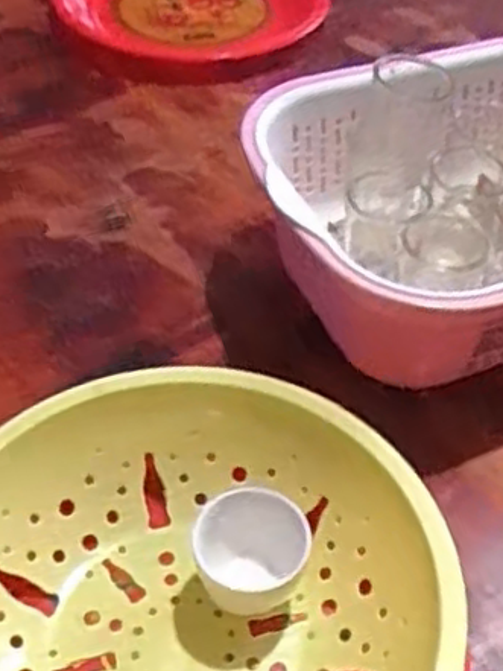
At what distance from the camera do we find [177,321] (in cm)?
63.0

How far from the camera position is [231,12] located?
37.07 inches

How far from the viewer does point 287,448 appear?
51.8 cm

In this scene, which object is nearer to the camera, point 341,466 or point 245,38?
point 341,466

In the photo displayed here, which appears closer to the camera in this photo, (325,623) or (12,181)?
(325,623)

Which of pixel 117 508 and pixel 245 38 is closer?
pixel 117 508

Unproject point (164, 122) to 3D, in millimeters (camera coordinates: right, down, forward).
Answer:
(-74, -183, 804)

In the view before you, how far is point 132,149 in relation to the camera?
2.570 ft

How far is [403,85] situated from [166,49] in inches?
12.36

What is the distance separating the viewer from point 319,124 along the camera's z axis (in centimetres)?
65.3

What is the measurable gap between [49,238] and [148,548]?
28.7cm

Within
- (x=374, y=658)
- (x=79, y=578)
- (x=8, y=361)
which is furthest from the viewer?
(x=8, y=361)

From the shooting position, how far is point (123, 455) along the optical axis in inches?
20.65

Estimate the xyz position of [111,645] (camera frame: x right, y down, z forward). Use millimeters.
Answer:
(-70, 156, 478)

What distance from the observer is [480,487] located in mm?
538

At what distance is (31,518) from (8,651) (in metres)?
0.07

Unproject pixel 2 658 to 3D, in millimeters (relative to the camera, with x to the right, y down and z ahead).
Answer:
(-120, 155, 462)

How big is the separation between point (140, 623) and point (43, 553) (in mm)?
63

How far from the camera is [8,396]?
0.59m

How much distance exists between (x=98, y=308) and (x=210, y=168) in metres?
0.17

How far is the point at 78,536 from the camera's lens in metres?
0.51

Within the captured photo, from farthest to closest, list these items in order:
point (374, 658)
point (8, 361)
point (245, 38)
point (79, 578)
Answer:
1. point (245, 38)
2. point (8, 361)
3. point (79, 578)
4. point (374, 658)

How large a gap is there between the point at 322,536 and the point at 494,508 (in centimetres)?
10.4
